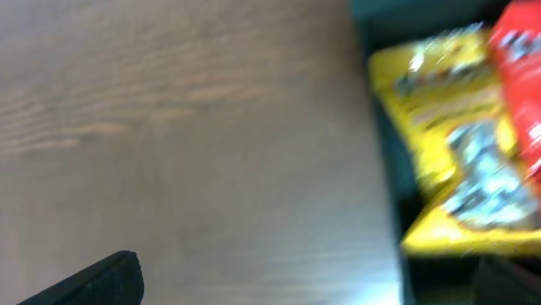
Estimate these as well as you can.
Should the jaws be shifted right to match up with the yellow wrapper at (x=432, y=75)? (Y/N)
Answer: Y.
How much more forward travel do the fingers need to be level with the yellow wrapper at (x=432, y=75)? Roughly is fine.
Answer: About 0.17 m.
